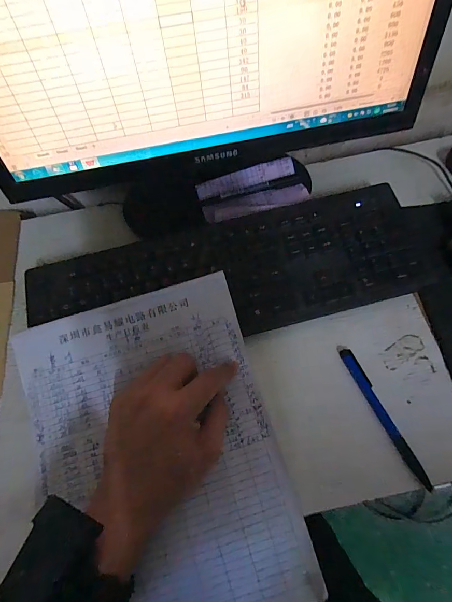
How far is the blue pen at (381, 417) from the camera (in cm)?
32.6
